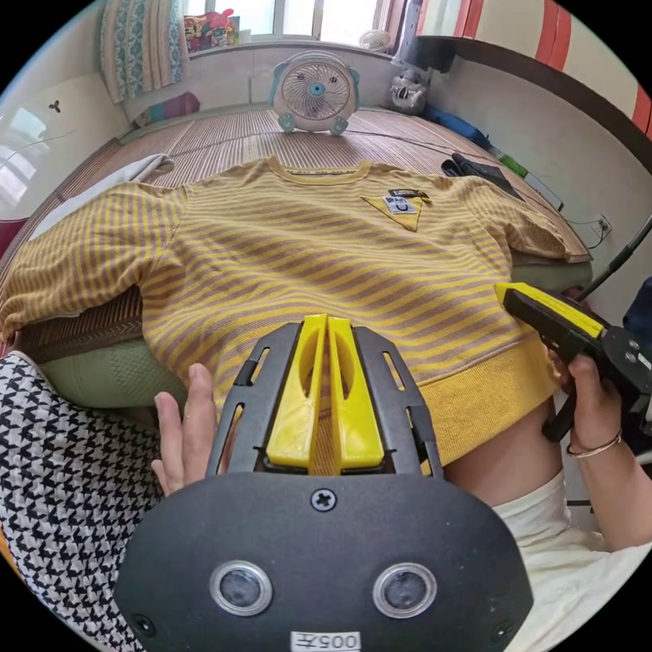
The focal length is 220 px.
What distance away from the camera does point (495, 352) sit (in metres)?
0.218

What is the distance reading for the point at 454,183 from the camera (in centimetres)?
55.7

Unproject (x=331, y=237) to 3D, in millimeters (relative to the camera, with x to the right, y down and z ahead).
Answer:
(10, -165, 400)

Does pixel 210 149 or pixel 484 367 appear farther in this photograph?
pixel 210 149

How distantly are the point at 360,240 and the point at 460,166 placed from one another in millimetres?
622

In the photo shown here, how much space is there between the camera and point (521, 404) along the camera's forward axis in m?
0.194

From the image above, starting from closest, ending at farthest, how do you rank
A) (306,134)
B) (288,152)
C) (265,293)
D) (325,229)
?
(265,293) → (325,229) → (288,152) → (306,134)

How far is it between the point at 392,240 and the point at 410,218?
129 mm

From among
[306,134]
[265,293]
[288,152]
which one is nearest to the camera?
[265,293]

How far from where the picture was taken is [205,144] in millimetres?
662

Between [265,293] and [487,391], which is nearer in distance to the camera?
[487,391]

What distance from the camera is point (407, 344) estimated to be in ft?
0.784

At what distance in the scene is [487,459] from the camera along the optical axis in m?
0.201

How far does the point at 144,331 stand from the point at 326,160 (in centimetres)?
67.7

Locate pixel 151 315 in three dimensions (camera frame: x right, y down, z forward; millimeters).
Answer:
(-270, -17, 284)

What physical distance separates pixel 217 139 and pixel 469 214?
3.300 feet

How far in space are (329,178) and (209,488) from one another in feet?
2.120

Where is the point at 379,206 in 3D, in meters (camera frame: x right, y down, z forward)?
(0.126, -0.285, 0.479)

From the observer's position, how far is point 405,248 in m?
0.394

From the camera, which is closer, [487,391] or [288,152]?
[487,391]

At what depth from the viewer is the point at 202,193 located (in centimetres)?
45.3

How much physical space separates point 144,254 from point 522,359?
0.577 meters

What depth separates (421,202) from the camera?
19.98 inches
